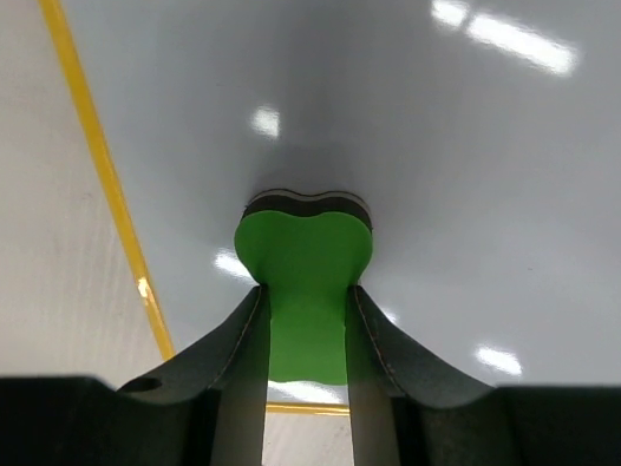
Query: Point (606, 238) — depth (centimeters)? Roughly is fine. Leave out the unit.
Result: 15
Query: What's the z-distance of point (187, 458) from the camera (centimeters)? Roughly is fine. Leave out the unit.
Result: 5
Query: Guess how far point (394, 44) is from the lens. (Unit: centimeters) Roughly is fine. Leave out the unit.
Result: 12
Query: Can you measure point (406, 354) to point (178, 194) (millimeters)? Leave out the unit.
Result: 99
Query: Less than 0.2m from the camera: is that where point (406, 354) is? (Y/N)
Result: Y.
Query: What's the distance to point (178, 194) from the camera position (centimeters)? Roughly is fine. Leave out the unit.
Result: 16
